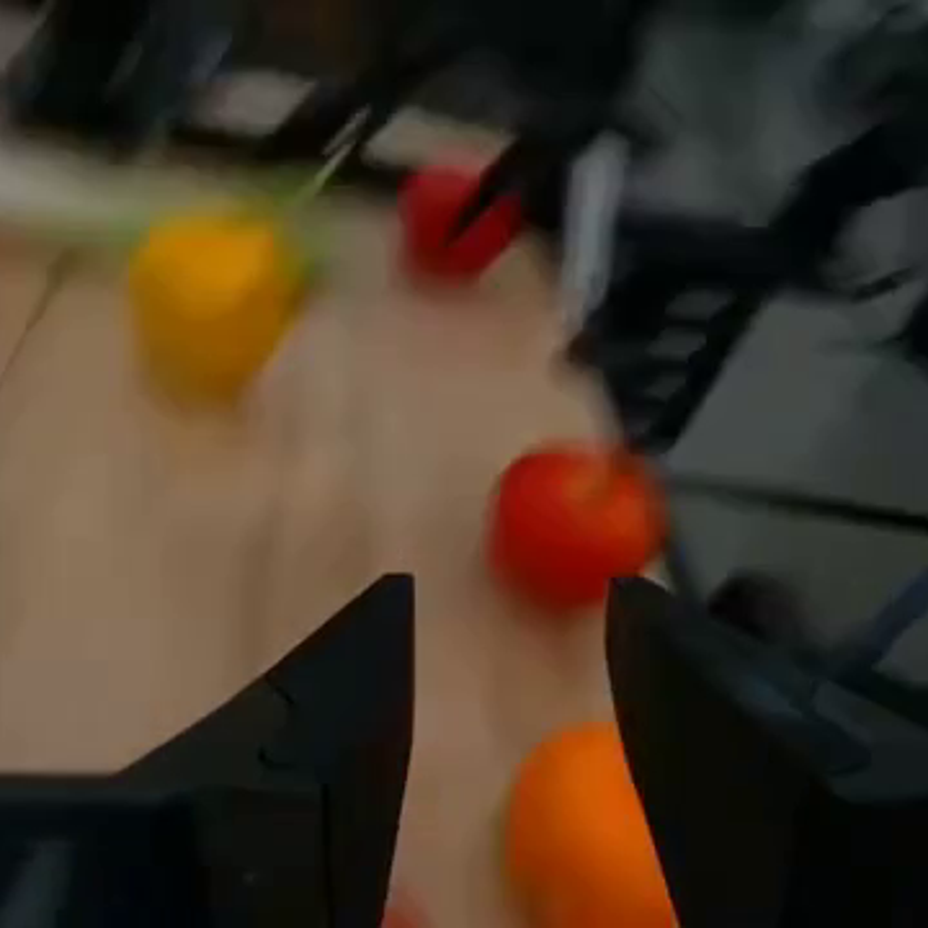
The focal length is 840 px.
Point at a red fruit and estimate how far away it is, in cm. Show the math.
Pixel: (578, 529)
Edge pixels: (493, 527), (663, 527)
Apparent span = 663 - 493 = 170 px
True span ≈ 7.6 cm
Distance from the camera = focal length * true span / apparent span = 840 * 7.6 / 170 = 37.6 cm
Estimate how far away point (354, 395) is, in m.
0.477
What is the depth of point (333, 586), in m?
0.372
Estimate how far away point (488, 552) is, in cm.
41.4
